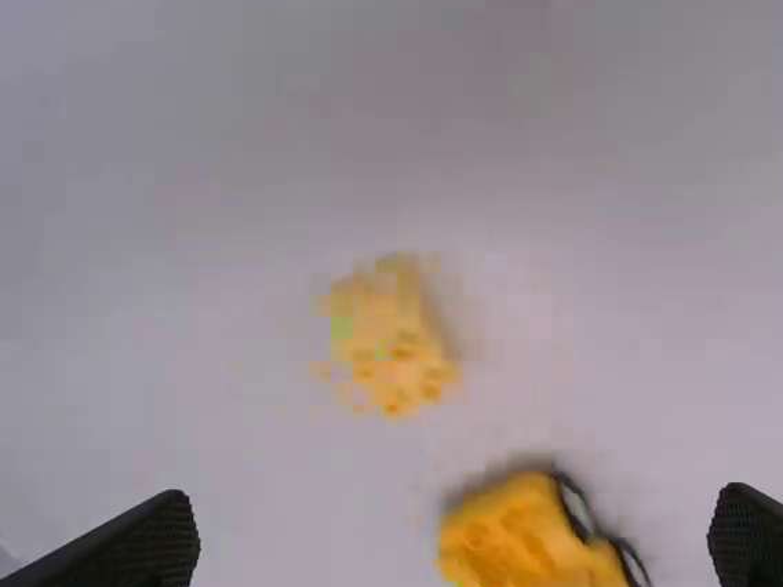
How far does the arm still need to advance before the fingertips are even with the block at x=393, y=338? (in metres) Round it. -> 0.09
